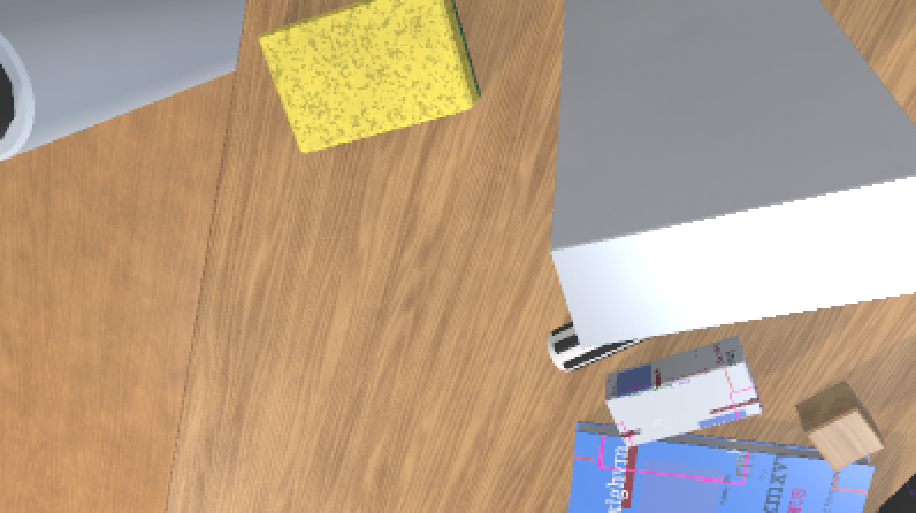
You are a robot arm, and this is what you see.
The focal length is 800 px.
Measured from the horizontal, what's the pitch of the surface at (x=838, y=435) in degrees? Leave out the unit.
1

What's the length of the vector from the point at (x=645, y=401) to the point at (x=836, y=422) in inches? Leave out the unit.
4.0

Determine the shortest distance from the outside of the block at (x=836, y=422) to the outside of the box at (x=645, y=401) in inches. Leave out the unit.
1.0

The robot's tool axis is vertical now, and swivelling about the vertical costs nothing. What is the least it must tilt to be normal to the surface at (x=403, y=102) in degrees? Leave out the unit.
0

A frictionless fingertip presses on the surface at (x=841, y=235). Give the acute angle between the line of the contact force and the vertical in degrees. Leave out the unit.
12

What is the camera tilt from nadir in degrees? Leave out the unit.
25

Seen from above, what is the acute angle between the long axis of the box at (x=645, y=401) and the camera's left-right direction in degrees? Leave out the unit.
25

